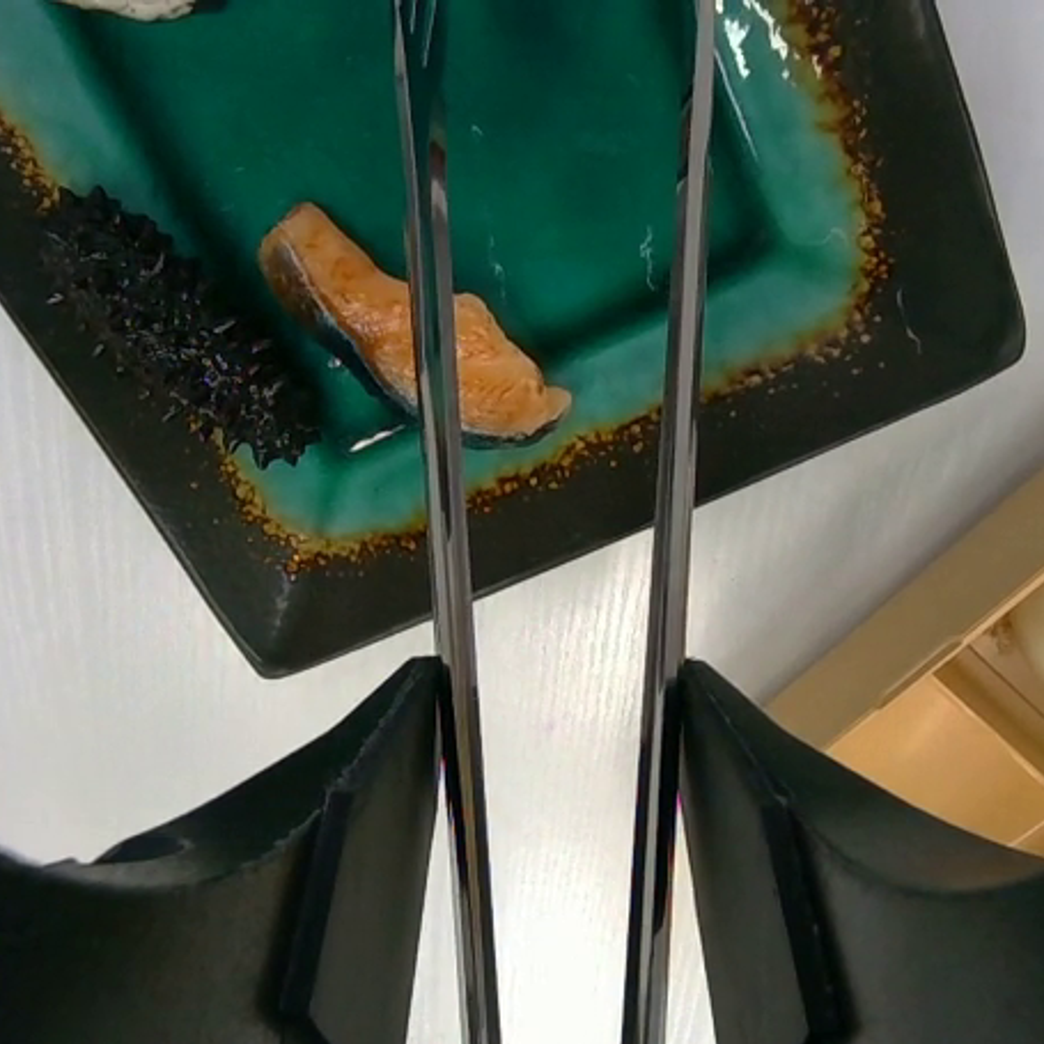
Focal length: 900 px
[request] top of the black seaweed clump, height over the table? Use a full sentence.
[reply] Measured up from the table, the highest point of the black seaweed clump is at 0.033 m.
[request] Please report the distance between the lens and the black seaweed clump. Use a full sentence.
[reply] The image puts the black seaweed clump at a depth of 0.195 m.
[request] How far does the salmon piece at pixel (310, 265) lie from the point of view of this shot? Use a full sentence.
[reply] The camera is separated from the salmon piece at pixel (310, 265) by 0.203 m.
